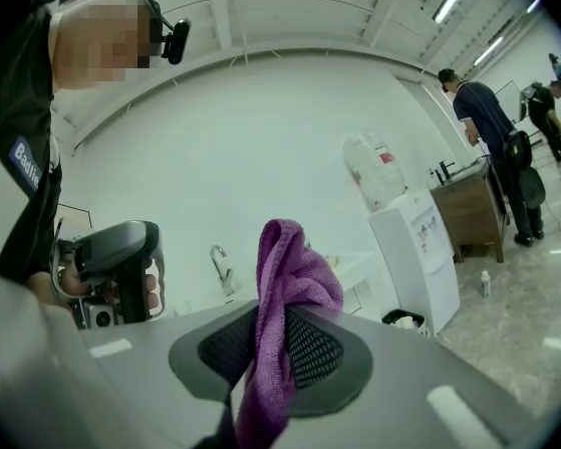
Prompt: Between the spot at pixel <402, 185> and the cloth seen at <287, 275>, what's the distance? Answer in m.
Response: 1.006 m

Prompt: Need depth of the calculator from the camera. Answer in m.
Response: calculator not found

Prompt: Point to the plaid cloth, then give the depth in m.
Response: plaid cloth not found

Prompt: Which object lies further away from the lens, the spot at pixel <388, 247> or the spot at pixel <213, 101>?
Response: the spot at pixel <213, 101>

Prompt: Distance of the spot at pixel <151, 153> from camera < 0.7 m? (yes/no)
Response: no

